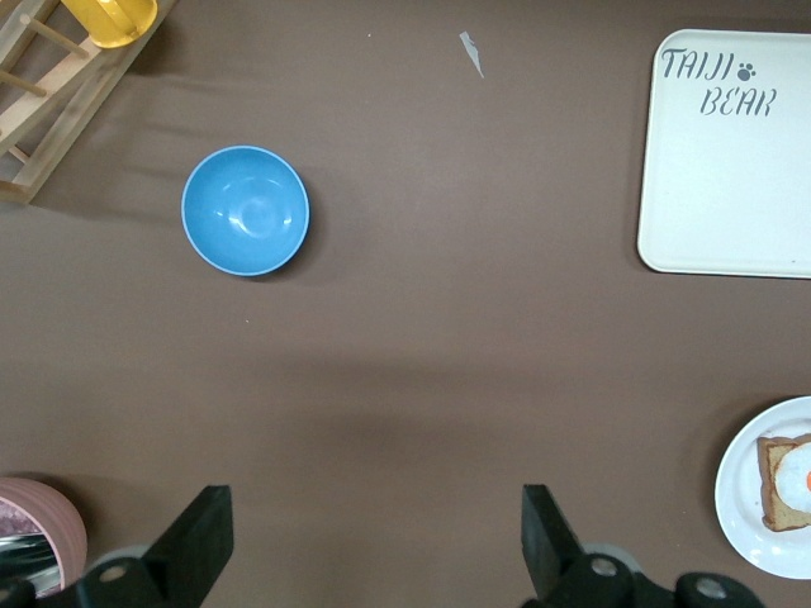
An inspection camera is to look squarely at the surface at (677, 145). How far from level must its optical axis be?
approx. 90°

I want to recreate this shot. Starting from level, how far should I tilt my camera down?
approx. 85°

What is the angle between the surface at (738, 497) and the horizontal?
approx. 21°

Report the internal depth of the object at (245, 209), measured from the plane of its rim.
approx. 4 cm

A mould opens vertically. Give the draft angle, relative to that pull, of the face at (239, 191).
approx. 68°

